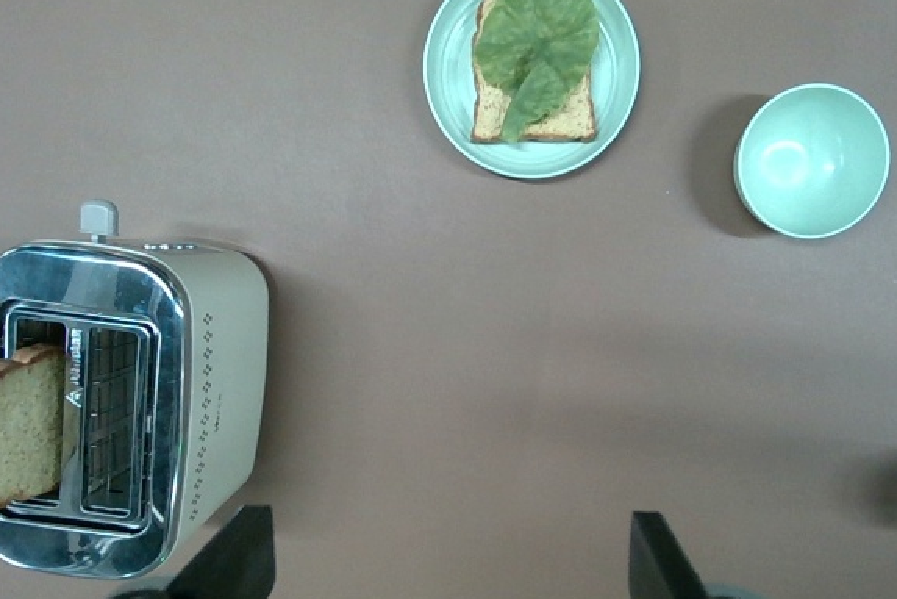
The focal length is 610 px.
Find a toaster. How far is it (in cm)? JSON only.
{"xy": [158, 322], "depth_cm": 42.9}
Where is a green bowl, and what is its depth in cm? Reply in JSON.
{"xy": [810, 166], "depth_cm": 57.7}
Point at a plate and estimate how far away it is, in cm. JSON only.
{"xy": [528, 160], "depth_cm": 57.9}
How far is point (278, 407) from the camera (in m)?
0.620
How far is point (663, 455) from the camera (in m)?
0.624
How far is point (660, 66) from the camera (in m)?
0.579
